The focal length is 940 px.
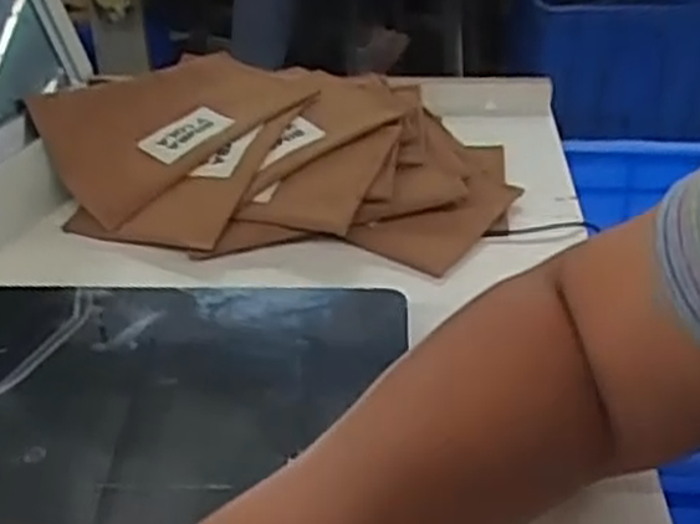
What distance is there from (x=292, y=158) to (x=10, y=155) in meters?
0.182

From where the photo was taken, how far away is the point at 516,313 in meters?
0.372

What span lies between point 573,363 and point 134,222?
1.061 ft

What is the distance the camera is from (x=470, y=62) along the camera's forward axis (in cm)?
192.7

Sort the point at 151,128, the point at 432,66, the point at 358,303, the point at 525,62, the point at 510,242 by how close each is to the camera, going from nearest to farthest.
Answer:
1. the point at 358,303
2. the point at 510,242
3. the point at 151,128
4. the point at 525,62
5. the point at 432,66

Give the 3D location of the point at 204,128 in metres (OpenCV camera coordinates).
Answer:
(-0.100, -0.092, 0.646)

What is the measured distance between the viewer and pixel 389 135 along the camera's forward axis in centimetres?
63.0

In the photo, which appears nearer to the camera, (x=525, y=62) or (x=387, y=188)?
(x=387, y=188)

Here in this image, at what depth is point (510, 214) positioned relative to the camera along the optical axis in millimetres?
606

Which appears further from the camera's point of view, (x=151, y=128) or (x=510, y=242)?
(x=151, y=128)

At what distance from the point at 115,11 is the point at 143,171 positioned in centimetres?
157.7

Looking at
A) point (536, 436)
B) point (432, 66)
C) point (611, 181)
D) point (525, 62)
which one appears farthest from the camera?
point (432, 66)

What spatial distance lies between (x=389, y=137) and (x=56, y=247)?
228 millimetres

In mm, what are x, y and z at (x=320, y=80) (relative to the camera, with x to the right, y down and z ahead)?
(-22, -135, 694)

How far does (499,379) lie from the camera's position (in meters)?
0.345

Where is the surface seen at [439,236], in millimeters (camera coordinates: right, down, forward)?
(56, -16, 584)

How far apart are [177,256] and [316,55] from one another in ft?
6.842

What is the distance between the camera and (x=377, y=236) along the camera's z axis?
0.584 metres

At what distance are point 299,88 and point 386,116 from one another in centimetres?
7.1

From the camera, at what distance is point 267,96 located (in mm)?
666

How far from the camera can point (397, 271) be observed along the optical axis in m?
0.557

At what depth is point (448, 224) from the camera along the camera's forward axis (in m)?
0.590

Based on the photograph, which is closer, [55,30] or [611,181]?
[55,30]
